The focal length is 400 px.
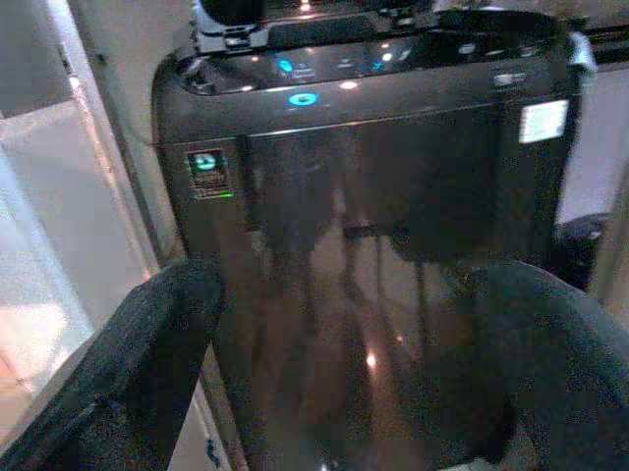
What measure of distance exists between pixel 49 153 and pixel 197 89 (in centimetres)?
15.2

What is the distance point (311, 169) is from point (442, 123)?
14.8 centimetres

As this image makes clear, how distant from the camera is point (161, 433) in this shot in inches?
2.69

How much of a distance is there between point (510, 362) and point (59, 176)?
357mm

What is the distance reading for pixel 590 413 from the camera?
0.209ft

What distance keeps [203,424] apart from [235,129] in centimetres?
43.4

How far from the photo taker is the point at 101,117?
0.385 metres

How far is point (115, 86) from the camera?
0.406m

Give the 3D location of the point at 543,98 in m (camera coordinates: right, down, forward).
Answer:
(0.259, -0.156, 0.452)

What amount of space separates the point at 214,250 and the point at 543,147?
16.12 inches

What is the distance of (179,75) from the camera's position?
41.7 cm

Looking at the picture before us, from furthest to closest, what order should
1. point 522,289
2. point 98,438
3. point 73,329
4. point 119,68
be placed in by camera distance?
1. point 119,68
2. point 73,329
3. point 522,289
4. point 98,438

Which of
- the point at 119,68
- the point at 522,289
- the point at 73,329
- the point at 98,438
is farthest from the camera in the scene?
the point at 119,68

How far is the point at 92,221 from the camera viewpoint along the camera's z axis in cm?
36.4

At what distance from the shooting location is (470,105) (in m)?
0.424

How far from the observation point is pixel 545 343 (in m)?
0.075

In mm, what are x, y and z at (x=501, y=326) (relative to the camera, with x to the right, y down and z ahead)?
(42, 21, 90)

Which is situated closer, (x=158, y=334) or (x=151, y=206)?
(x=158, y=334)

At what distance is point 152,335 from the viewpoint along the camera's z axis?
6.7cm

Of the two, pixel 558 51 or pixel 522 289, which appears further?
pixel 558 51

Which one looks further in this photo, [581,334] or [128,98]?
[128,98]

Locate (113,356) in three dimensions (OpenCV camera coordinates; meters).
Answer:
(-0.032, 0.019, 0.063)

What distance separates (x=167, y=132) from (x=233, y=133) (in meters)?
0.071
